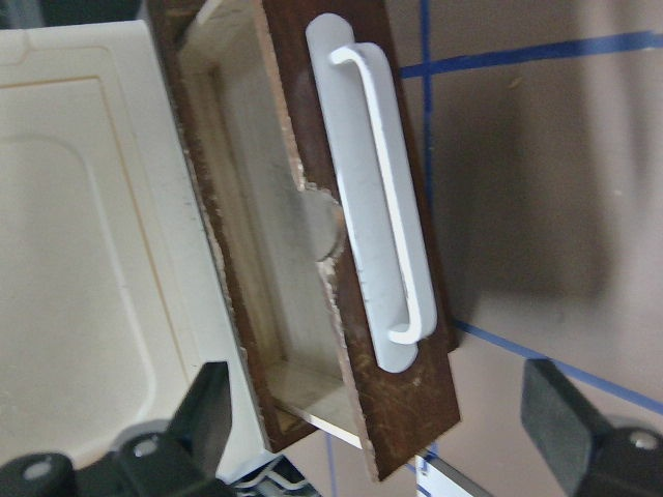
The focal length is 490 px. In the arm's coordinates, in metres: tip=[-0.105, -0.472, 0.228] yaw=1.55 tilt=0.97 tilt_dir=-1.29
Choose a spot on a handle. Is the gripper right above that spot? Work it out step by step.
Handle: pixel (387, 217)
Spot straight below the gripper: right of the picture
Gap right in the picture ≈ -0.086 m
Gap up in the picture ≈ 0.004 m
Picture right, in the arm's axes = (cos(yaw), sin(yaw)) = (cos(1.55), sin(1.55)) = (0.021, 1.000)
Picture up, in the arm's axes = (-sin(yaw), cos(yaw)) = (-1.000, 0.021)
Move = gap right × picture right + gap up × picture up = -0.086 × (0.021, 1.000) + 0.004 × (-1.000, 0.021) = (-0.006, -0.086) m
New position = tip + move = (-0.105, -0.472) + (-0.006, -0.086) = (-0.111, -0.558) m
Distance to move = √((-0.006)² + (-0.086)²) = 0.086 m
Lined up (within 0.02 m)? 0.086 ≥ 0.02, so no
